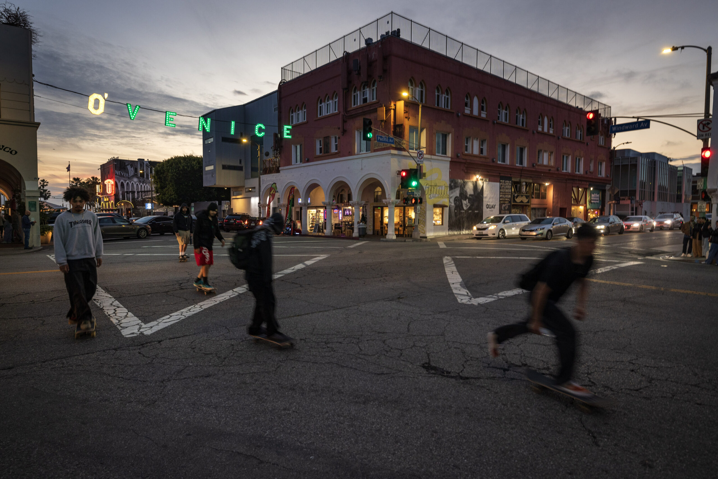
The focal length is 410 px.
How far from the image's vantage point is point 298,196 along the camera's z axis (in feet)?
114

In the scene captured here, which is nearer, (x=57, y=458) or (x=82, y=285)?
(x=57, y=458)

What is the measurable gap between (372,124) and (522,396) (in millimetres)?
22654

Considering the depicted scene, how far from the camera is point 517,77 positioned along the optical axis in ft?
112

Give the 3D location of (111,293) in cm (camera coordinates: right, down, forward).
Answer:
(-493, 107, 816)

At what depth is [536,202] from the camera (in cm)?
3578

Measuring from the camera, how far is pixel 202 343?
5.13 meters

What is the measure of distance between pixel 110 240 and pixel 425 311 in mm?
23953

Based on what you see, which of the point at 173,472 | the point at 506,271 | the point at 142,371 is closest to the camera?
the point at 173,472

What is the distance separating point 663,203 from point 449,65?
63.1 m

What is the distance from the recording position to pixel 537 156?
3562cm

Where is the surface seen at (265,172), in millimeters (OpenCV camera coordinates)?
(-8693, -6198, 38031)

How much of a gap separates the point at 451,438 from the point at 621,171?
3043 inches

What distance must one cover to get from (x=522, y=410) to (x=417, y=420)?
924 millimetres

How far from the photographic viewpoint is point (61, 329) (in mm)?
5715

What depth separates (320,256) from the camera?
14656 mm

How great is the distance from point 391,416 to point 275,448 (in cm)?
96

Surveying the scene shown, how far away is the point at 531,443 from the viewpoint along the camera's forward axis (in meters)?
2.97

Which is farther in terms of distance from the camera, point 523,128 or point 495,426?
point 523,128

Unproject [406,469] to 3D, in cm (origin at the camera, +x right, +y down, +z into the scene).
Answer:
(31, 150, 268)

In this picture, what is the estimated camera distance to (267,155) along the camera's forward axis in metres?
41.7

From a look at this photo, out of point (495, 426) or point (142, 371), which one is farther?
point (142, 371)

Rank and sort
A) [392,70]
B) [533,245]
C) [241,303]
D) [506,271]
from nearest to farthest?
[241,303] → [506,271] → [533,245] → [392,70]
